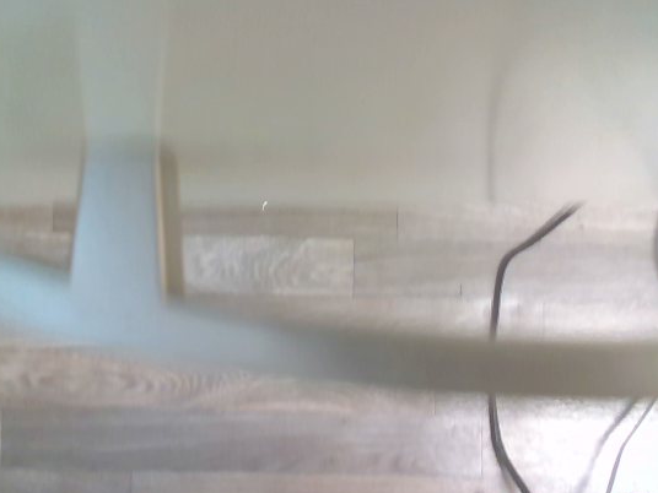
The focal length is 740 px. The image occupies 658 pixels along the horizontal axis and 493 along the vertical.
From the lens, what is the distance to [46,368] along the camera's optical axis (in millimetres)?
842

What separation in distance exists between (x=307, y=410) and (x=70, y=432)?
0.872ft

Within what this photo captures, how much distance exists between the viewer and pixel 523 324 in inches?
33.38

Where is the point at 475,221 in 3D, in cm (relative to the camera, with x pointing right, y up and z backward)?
(16.7, 2.9, -84.7)

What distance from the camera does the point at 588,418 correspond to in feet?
2.773

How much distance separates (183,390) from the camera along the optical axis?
84.2 cm

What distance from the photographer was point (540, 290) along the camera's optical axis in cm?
84.7

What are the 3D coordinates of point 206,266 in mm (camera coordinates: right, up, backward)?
(-139, -23, -845)

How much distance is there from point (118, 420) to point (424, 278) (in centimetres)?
37.8

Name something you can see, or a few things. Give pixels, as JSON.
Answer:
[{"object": "handle", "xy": [330, 351]}]

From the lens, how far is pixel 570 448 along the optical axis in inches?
33.23

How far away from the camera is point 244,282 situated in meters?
0.845

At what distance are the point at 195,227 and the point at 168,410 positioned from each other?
208mm

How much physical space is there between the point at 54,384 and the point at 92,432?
0.225 feet

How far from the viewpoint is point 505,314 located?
84.6 centimetres
